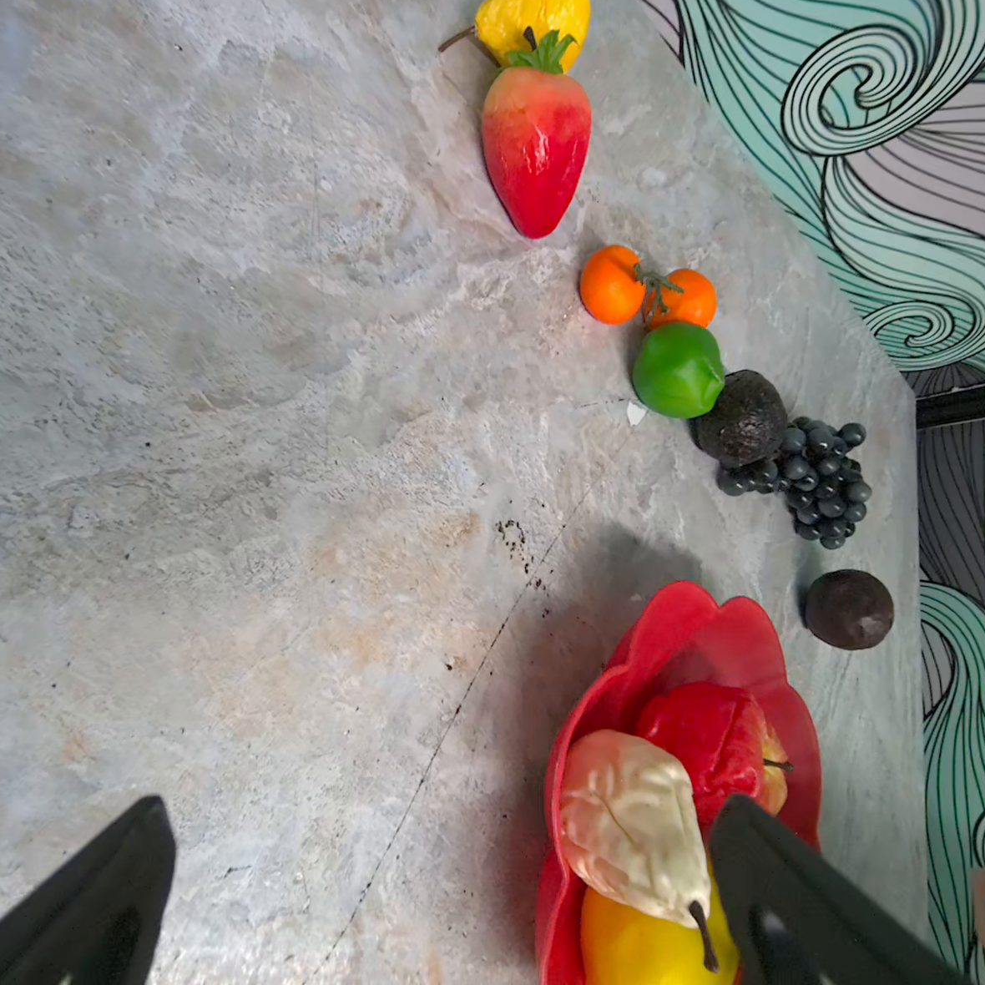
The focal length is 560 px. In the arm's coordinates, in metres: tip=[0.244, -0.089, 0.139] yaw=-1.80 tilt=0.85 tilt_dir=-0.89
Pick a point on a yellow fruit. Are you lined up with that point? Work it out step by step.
Yellow fruit: pixel (563, 16)
Spot straight below the gripper: (220, 708)
Gap right in the image ≈ 0.138 m
Gap up in the image ≈ 0.314 m
Image right, in the arm's axes = (cos(yaw), sin(yaw)) = (cos(-1.80), sin(-1.80)) = (-0.227, -0.974)
Image up, in the arm's axes = (-sin(yaw), cos(yaw)) = (0.974, -0.227)
Move = gap right × image right + gap up × image up = 0.138 × (-0.227, -0.974) + 0.314 × (0.974, -0.227) = (0.275, -0.206) m
Goal = tip + move = (0.244, -0.089) + (0.275, -0.206) = (0.519, -0.295) m
Distance to move = √(0.275² + (-0.206)²) = 0.344 m
Lined up (within 0.02 m)? 0.344 ≥ 0.02, so no
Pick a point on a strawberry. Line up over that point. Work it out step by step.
Strawberry: pixel (534, 110)
Spot straight below the gripper: (220, 708)
Gap right in the image ≈ 0.122 m
Gap up in the image ≈ 0.259 m
Image right, in the arm's axes = (cos(yaw), sin(yaw)) = (cos(-1.80), sin(-1.80)) = (-0.227, -0.974)
Image up, in the arm's axes = (-sin(yaw), cos(yaw)) = (0.974, -0.227)
Move = gap right × image right + gap up × image up = 0.122 × (-0.227, -0.974) + 0.259 × (0.974, -0.227) = (0.225, -0.178) m
Goal = tip + move = (0.244, -0.089) + (0.225, -0.178) = (0.469, -0.267) m
Distance to move = √(0.225² + (-0.178)²) = 0.287 m
Lined up before moving (within 0.02 m)? 0.287 ≥ 0.02, so no
